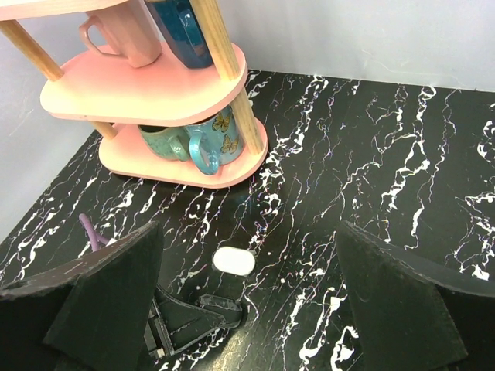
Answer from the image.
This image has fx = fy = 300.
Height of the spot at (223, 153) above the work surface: 6.4 centimeters.
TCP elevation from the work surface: 32.3 centimeters.
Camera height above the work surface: 45.5 centimeters.
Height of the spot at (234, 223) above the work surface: 0.0 centimeters.
